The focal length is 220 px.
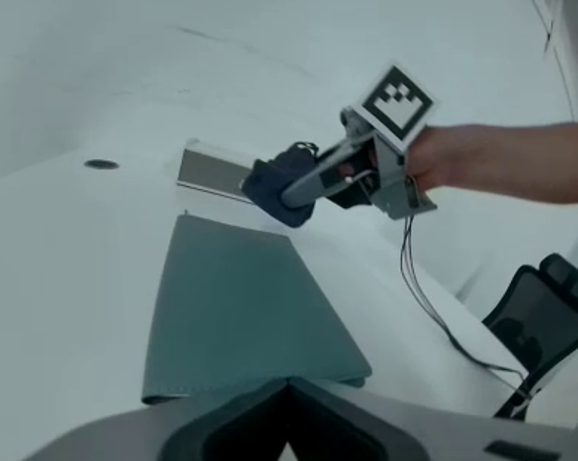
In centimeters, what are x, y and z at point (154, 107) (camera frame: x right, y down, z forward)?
(-30.4, -29.3, 45.4)

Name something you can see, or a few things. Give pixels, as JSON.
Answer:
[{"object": "black chair", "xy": [547, 311]}]

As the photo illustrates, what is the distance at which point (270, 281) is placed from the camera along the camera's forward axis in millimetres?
194

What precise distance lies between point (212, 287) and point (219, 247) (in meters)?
0.066

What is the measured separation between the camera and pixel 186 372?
0.101 meters

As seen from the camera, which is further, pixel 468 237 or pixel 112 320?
pixel 468 237

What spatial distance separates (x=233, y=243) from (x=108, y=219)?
0.483 feet

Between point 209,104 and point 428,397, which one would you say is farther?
point 209,104

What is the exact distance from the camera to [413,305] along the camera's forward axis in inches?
13.03

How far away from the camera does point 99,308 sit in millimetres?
115

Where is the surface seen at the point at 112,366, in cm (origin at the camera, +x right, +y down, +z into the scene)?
(-9.6, 7.0, 8.7)

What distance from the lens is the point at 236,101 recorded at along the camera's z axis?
0.511 meters

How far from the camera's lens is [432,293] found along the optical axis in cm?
43.6

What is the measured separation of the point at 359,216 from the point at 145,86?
706 millimetres

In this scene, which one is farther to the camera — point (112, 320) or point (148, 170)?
point (148, 170)

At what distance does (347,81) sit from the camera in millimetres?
566

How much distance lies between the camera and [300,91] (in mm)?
545

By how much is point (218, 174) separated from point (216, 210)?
9.7cm
